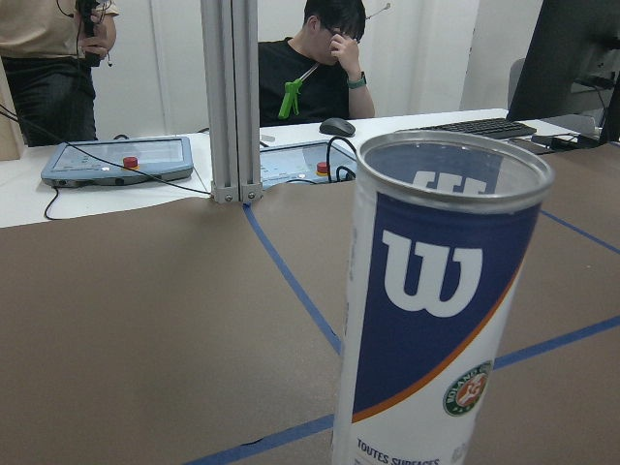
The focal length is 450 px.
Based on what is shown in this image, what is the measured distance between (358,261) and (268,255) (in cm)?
33.4

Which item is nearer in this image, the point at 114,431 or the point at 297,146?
the point at 114,431

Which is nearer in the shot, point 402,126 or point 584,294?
point 584,294

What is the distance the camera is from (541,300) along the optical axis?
17.85 inches

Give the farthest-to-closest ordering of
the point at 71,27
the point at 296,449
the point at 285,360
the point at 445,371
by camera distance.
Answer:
the point at 71,27 > the point at 285,360 > the point at 296,449 > the point at 445,371

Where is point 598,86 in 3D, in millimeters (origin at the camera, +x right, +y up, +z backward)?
(671, 344, -1042)

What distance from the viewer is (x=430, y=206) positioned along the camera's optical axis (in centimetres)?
15.2

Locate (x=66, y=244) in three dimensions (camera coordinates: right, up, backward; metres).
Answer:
(-0.280, -0.012, -0.515)

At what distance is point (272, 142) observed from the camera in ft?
3.85

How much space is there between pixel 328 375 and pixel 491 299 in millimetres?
211

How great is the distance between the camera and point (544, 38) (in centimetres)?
87.4

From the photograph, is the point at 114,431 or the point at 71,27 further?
the point at 71,27

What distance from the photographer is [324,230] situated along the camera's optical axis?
22.26 inches

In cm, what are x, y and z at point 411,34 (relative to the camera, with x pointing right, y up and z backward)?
(52.3, 103.6, -232.6)

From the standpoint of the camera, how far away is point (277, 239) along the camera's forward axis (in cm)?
54.2

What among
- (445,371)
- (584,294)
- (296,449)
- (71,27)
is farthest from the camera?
(71,27)

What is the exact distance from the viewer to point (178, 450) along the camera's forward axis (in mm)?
294

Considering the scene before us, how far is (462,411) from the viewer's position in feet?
0.65

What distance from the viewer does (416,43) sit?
2328mm

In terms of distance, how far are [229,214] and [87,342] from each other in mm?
258

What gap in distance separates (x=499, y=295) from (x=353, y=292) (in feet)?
0.19

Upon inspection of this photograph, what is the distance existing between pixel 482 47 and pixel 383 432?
2258mm

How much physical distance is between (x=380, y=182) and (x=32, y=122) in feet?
4.45
